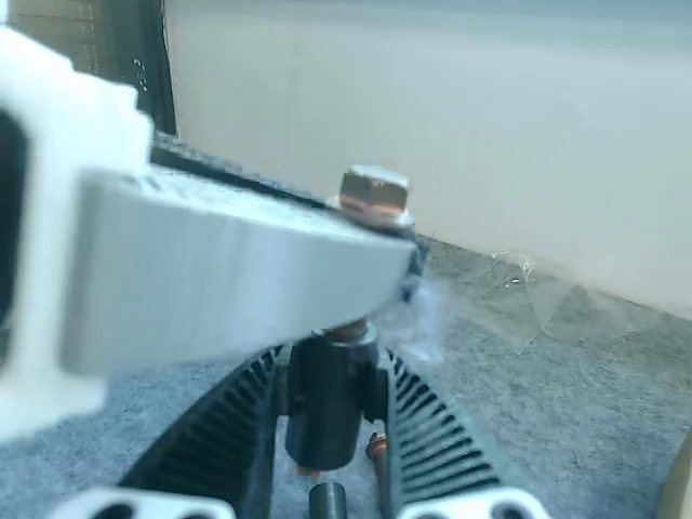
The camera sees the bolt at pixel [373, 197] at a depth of 104 mm.
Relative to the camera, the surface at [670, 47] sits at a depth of 366 mm.
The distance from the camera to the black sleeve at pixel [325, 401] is 117 mm.
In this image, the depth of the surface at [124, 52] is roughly 668 mm.
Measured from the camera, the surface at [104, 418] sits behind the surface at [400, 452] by 199 mm.
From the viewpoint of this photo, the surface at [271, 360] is 117 mm away.
